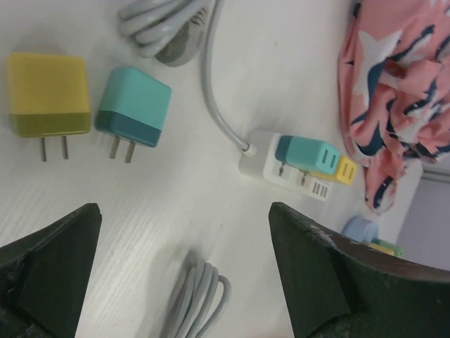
Q1. If the teal plug at pixel [136, 96] is ranked as less distant from the camera than the yellow plug at pixel [344, 176], is that ranking wrong or correct?
A1. Correct

Q2. Suppose the picture is spun 180°: on which side of the teal plug at pixel [136, 96] does the yellow plug at pixel [344, 176] land, left or right?
A2. Left

Q3. For a loop over y counting down from height-1 in top-left-origin pixel coordinates, which is reached first, the teal plug at pixel [136, 96] or the yellow plug at pixel [344, 176]?
A3. The yellow plug

Q4. When the teal plug at pixel [136, 96] is spotted after the yellow plug at pixel [344, 176] during a straight side-to-side glance across the photo, toward which side, right or left, is the glance moving?
A4. Left

